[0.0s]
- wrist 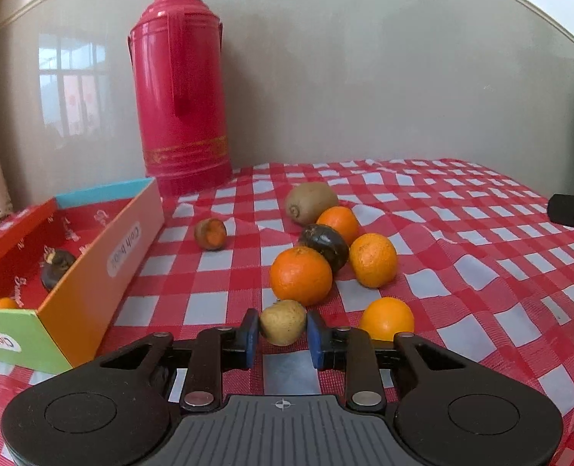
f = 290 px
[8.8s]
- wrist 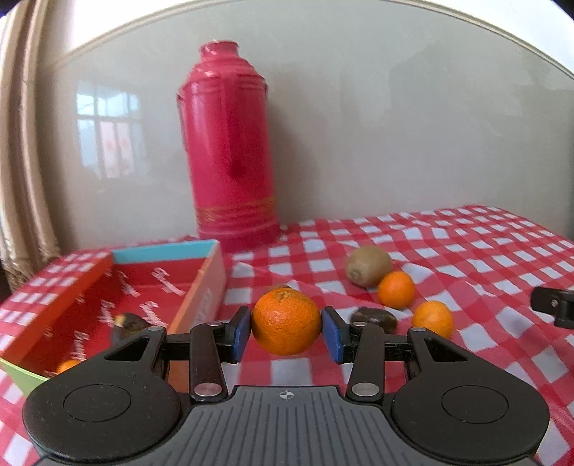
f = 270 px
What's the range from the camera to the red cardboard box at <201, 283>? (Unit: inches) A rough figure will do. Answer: approximately 9 inches
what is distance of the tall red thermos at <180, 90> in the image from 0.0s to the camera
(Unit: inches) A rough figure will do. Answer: approximately 13 inches
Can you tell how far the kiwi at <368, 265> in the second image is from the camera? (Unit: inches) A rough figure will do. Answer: approximately 11 inches
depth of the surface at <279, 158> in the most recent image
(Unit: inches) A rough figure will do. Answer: approximately 21 inches
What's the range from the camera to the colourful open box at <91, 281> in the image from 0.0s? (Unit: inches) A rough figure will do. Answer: approximately 6 inches
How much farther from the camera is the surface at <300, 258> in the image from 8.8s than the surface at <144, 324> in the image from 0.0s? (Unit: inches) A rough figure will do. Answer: 8 inches
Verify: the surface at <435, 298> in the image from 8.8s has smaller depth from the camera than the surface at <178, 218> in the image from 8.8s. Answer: yes
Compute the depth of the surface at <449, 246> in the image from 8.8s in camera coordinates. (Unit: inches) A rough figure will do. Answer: approximately 14 inches
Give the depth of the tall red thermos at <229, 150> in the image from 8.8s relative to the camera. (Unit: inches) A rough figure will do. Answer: approximately 14 inches
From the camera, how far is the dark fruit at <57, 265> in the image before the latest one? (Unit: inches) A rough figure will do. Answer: approximately 8 inches
